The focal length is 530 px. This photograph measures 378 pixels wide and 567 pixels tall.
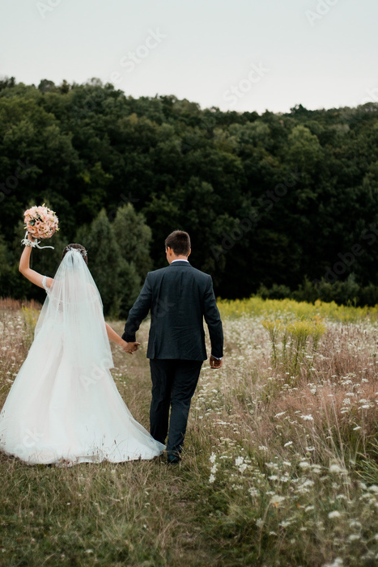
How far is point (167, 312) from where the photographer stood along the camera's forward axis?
5.28 meters

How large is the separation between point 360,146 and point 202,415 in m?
45.5

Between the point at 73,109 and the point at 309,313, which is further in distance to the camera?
the point at 73,109

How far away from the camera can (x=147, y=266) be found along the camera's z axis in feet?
113

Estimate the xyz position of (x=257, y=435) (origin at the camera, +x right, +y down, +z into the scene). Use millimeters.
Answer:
(614, 1361, 4970)

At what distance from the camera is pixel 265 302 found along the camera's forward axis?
76.3 ft

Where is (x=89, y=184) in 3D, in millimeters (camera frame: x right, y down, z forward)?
(-7628, -7580, 40059)

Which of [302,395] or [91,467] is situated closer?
[91,467]

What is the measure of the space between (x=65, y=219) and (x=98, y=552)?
34.9 m

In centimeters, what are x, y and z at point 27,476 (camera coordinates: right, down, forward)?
(-134, 159, 450)

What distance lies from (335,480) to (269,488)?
0.46 m

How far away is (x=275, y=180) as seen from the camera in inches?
1771

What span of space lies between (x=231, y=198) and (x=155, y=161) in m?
6.92

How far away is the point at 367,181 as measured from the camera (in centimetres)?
4448

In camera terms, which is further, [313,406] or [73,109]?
[73,109]

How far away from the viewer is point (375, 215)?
44.6m

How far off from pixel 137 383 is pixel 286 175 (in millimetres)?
38656

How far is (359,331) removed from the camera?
959 centimetres

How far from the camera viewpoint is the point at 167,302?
17.3ft

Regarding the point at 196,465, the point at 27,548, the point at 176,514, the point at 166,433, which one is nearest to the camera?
the point at 27,548

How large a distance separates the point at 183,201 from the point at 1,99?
54.0ft

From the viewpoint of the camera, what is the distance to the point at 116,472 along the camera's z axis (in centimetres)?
459

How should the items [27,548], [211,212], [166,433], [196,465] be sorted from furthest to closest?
[211,212] → [166,433] → [196,465] → [27,548]
